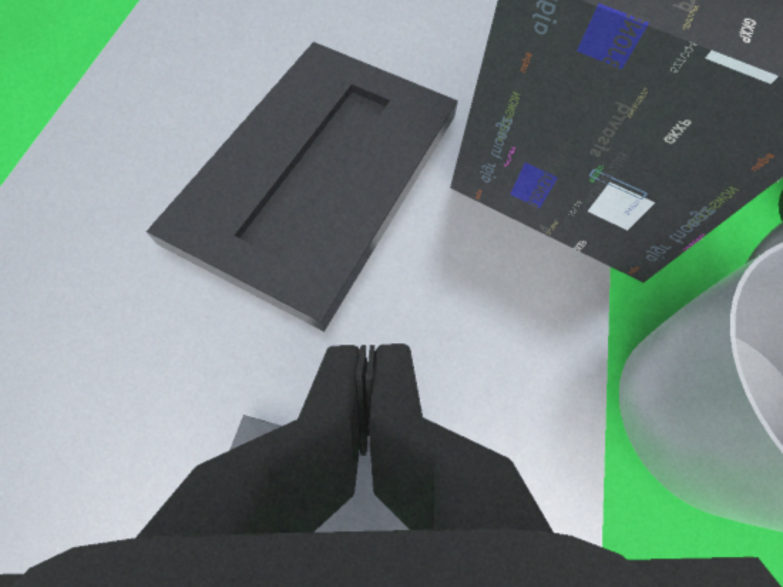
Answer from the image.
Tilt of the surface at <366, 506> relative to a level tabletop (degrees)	0
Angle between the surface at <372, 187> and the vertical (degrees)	90
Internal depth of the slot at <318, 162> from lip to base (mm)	6
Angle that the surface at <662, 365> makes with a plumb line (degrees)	4
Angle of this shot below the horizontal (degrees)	68
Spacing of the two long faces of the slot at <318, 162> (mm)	25
